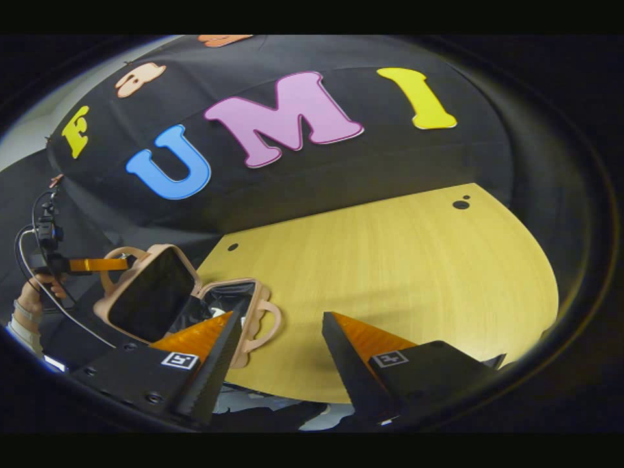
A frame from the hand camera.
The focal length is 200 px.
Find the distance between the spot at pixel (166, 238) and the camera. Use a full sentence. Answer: Along the camera's viewing axis, the spot at pixel (166, 238) is 76.9 cm out.
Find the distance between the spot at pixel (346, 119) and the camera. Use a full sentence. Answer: Along the camera's viewing axis, the spot at pixel (346, 119) is 45.6 cm out.
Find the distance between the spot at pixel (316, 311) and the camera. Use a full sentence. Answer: Along the camera's viewing axis, the spot at pixel (316, 311) is 41.6 cm out.
